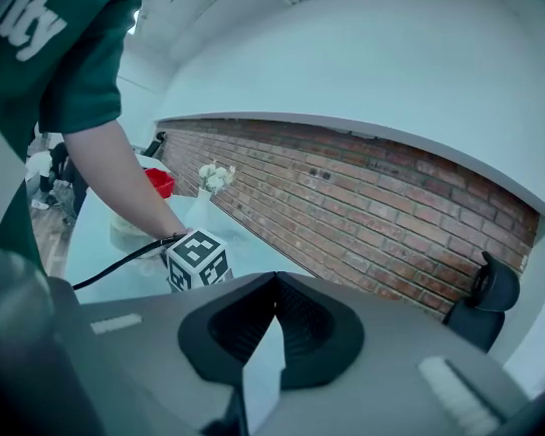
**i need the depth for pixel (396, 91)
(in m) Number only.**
0.36

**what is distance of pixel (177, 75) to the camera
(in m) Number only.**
2.22

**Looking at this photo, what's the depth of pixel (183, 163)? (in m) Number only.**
1.59

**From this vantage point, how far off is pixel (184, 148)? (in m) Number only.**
1.63

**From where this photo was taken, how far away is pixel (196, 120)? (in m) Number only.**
1.52

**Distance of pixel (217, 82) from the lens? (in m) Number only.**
1.08

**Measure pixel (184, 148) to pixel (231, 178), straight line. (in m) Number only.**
1.57

